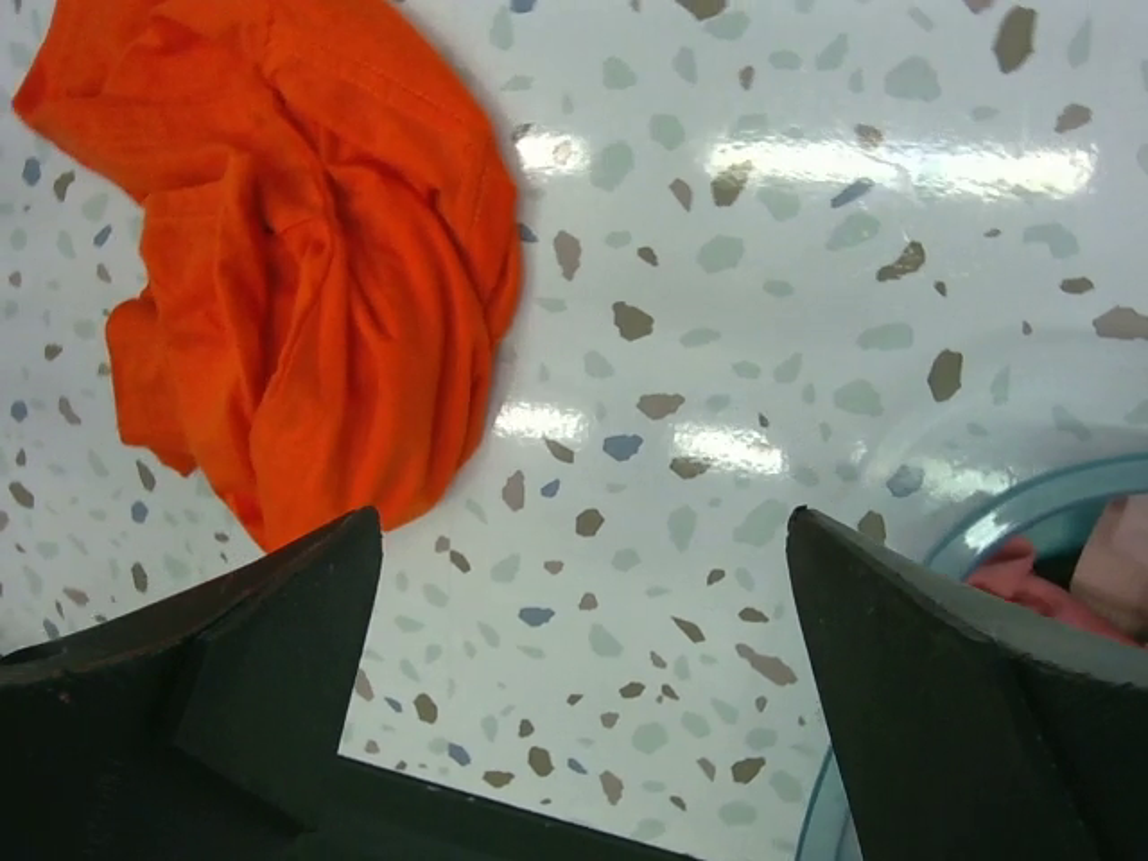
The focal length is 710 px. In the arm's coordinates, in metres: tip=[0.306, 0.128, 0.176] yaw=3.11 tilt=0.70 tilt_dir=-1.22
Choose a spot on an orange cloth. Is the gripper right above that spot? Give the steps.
Orange cloth: at (316, 174)
Spot straight below the gripper: (702, 397)
Offset right in the picture ≈ -0.157 m
Offset up in the picture ≈ 0.092 m
Picture right, in the arm's axes = (cos(yaw), sin(yaw)) = (cos(3.11), sin(3.11)) = (-1.000, 0.032)
Picture up, in the arm's axes = (-sin(yaw), cos(yaw)) = (-0.032, -1.000)
Move = offset right · picture right + offset up · picture up = -0.157 · (-1.000, 0.032) + 0.092 · (-0.032, -1.000) = (0.154, -0.097) m
Target = tip + move = (0.306, 0.128) + (0.154, -0.097) = (0.460, 0.031) m
Length of the move = √(0.154² + (-0.097)²) = 0.182 m
Lined up (within 0.02 m)? 0.182 ≥ 0.02, so no
